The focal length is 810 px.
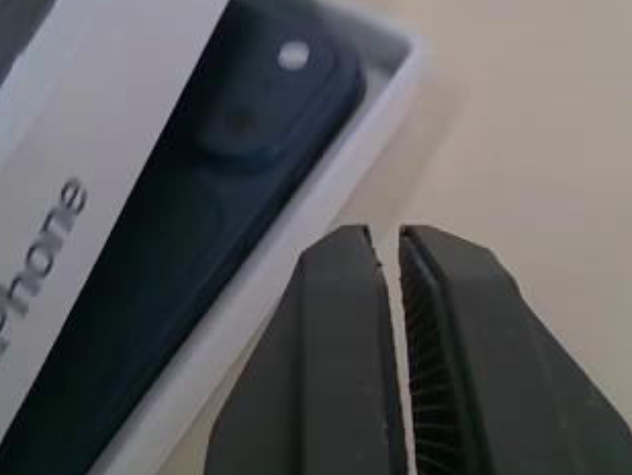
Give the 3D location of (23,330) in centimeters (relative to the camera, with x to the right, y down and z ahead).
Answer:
(-4.2, 1.3, 11.7)

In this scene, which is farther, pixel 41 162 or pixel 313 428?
pixel 41 162

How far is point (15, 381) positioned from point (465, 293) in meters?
0.072

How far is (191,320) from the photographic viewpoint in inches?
5.51

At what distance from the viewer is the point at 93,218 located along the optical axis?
0.125m

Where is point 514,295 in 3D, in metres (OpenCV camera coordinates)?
(0.019, 0.006, 0.078)

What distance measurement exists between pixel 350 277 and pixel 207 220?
0.070 metres

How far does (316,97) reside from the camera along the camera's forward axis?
0.158 m

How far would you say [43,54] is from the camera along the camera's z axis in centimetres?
11.9

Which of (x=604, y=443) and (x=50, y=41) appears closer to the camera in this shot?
(x=604, y=443)

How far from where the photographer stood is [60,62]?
118mm

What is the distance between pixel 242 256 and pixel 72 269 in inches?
1.33

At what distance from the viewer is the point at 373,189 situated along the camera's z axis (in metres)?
0.175

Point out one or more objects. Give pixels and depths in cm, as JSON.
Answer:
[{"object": "white box", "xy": [373, 107], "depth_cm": 17.0}, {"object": "phone", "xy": [252, 119], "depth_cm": 15.5}]

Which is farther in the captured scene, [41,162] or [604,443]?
[41,162]

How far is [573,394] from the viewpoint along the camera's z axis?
68 mm

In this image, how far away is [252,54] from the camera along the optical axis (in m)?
0.163

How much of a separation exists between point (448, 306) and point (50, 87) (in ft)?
0.233
